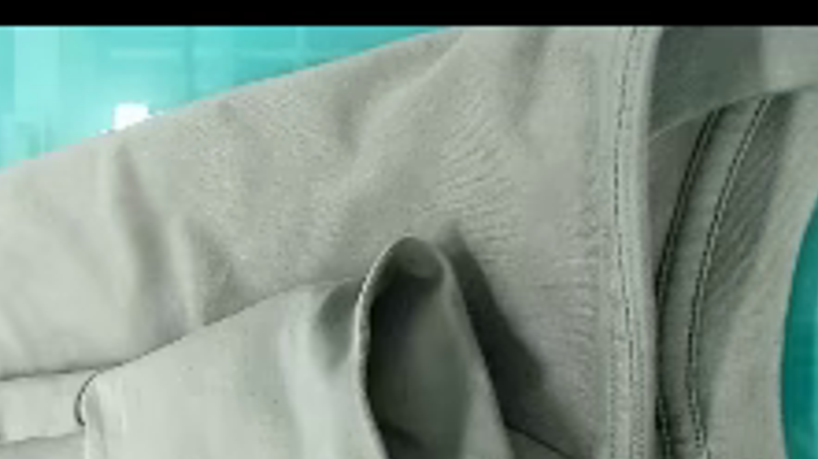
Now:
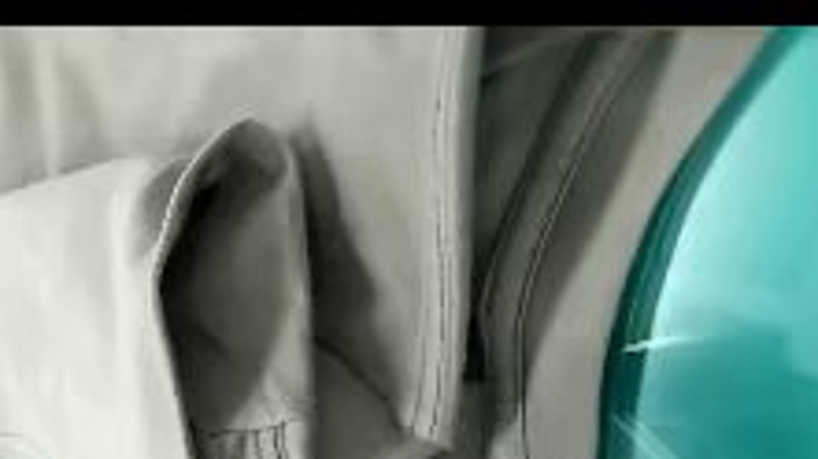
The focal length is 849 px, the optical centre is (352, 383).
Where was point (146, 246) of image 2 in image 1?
[337, 357]
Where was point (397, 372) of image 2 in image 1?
[583, 431]
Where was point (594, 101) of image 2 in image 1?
[724, 166]
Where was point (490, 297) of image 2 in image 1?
[657, 350]
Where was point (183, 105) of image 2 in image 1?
[320, 241]
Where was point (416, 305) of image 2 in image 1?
[593, 367]
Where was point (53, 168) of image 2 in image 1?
[196, 322]
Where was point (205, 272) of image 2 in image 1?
[387, 374]
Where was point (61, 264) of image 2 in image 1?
[229, 397]
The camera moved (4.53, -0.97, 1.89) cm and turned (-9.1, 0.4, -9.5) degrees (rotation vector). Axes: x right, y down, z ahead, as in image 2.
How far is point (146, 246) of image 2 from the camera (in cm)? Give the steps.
In image 1: (337, 357)
Lens distortion: small
Without the rotation = (337, 357) rotated by (9.1, -0.4, 9.5) degrees = (347, 218)
Disparity in x = 347 − 146 = 201 px
Pixels from centre = 347 − 352 = -5 px
Depth = (focal length × move right − pixels from centre × move ahead) / disparity = (849 × 4.53 − (-5) × 1.89) / 201 = (3845.97 − (-9.45)) / 201 = 3855.42 / 201 = 19.2 cm
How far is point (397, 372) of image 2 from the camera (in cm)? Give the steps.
In image 1: (583, 431)
Lens distortion: small
Without the rotation = (583, 431) rotated by (9.1, -0.4, 9.5) degrees = (577, 334)
Disparity in x = 577 − 397 = 180 px
Pixels from centre = 577 − 352 = 225 px
Depth = (focal length × move right − pixels from centre × move ahead) / disparity = (849 × 4.53 − 225 × 1.89) / 180 = (3845.97 − 425.25) / 180 = 3420.72 / 180 = 19.0 cm
